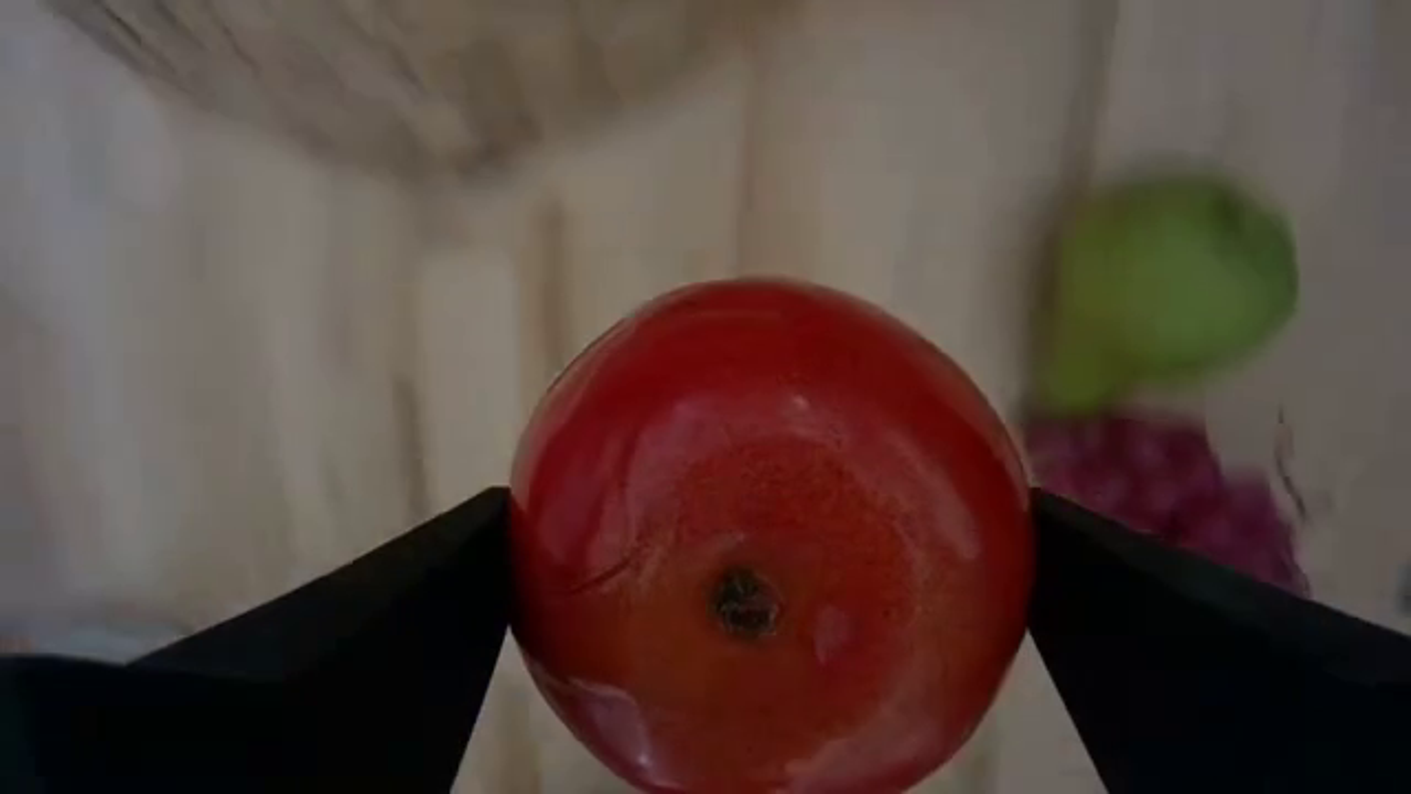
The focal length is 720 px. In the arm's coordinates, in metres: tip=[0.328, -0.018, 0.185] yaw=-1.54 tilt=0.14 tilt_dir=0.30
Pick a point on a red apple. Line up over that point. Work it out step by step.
Red apple: pixel (770, 530)
Spot straight below the gripper: (776, 528)
Gap right in the picture ≈ -0.002 m
Gap up in the picture ≈ 0.006 m
Picture right, in the arm's axes = (cos(yaw), sin(yaw)) = (cos(-1.54), sin(-1.54)) = (0.031, -1.000)
Picture up, in the arm's axes = (-sin(yaw), cos(yaw)) = (1.000, 0.031)
Move = gap right × picture right + gap up × picture up = -0.002 × (0.031, -1.000) + 0.006 × (1.000, 0.031) = (0.006, 0.002) m
Target = tip + move = (0.328, -0.018) + (0.006, 0.002) = (0.334, -0.016) m
Length of the move = √(0.006² + 0.002²) = 0.006 m
Lined up to begin with (within 0.02 m)? 0.006 < 0.02, so yes
